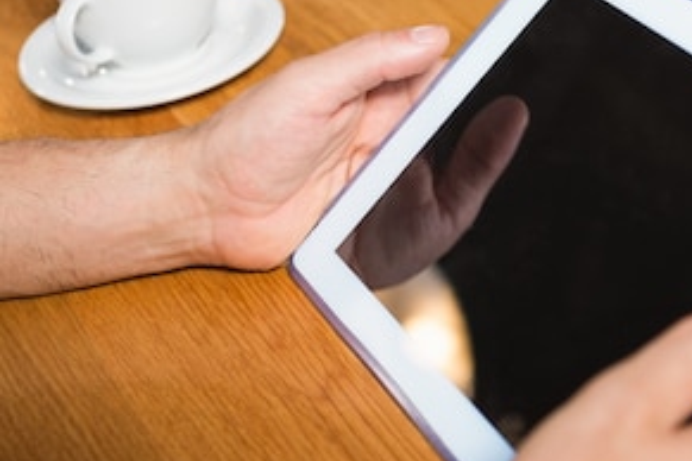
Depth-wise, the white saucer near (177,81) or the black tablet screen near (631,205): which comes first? the black tablet screen
